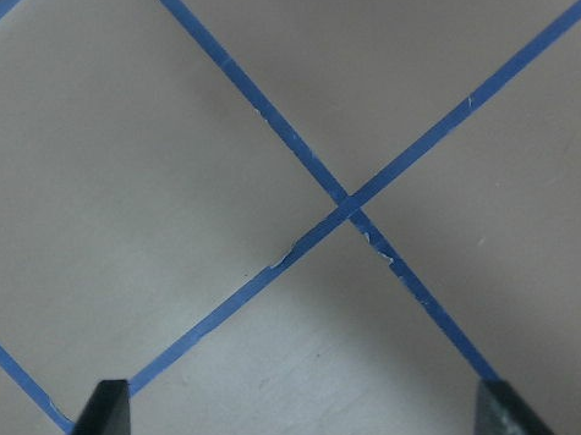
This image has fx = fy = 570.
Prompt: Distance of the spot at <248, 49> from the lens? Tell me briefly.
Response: It's about 14.1 inches away.

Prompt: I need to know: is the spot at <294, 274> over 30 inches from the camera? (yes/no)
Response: no

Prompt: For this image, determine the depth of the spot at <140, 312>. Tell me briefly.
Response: It's roughly 15.0 inches from the lens.

